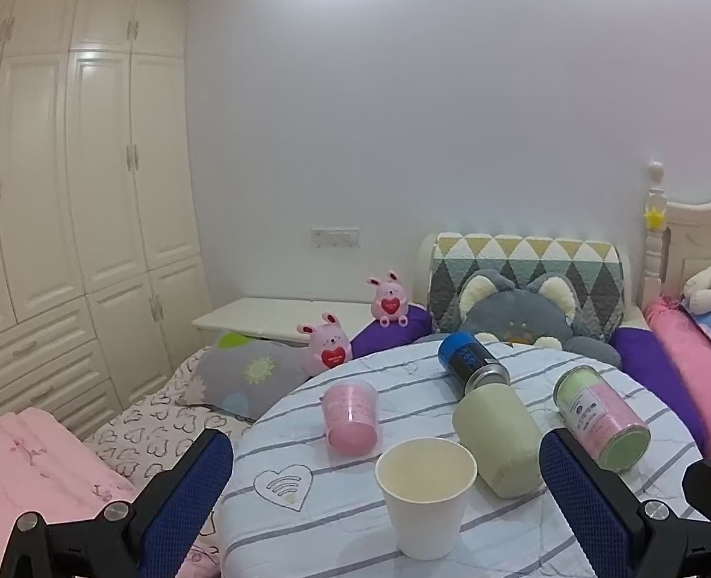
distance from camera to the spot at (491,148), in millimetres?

That's 1203 millimetres.

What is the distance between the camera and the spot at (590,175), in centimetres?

Estimated at 105.8 centimetres.

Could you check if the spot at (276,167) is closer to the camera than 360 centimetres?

yes

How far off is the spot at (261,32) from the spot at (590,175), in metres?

Looks like 1.605 metres.

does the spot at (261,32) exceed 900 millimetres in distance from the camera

yes

